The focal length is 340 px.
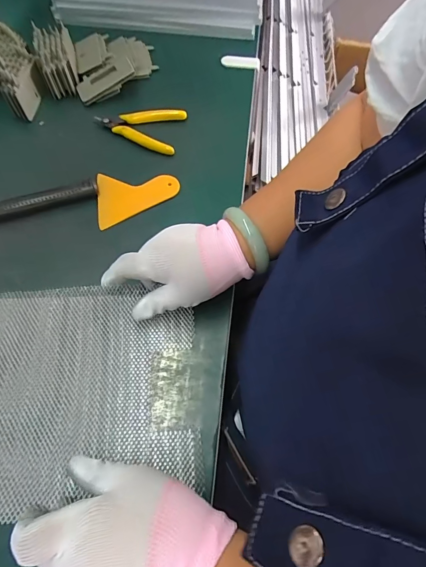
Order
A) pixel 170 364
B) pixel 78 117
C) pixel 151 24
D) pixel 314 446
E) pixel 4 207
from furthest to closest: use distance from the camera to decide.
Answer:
pixel 151 24, pixel 78 117, pixel 4 207, pixel 170 364, pixel 314 446

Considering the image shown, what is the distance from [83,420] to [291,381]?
0.676 feet

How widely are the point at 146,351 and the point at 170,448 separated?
9.5 cm

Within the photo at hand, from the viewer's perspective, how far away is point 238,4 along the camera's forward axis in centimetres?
55.4

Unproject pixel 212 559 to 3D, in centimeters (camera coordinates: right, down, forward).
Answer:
(0.0, 17.3, 20.8)

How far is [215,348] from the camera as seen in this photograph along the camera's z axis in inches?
13.56

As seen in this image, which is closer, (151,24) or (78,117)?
(78,117)

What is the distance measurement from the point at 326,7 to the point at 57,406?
1.126 metres

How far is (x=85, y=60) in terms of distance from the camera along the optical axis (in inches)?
20.82

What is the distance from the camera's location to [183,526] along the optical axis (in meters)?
0.220

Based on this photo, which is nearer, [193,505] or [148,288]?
[193,505]

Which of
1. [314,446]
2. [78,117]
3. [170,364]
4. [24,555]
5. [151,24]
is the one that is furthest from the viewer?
[151,24]

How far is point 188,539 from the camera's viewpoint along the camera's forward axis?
21.4 cm

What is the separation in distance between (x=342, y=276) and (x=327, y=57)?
93.2 cm

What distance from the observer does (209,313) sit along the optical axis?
357mm

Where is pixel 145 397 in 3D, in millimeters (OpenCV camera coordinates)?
(-64, 109, 324)

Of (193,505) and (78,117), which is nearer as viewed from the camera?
(193,505)

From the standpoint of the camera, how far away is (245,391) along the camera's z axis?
361mm

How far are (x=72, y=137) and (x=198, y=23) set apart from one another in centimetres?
29.4

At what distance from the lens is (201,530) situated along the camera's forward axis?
21.9 centimetres

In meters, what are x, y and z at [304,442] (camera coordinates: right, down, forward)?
(0.054, 0.094, 0.196)

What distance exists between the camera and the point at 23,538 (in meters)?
0.210
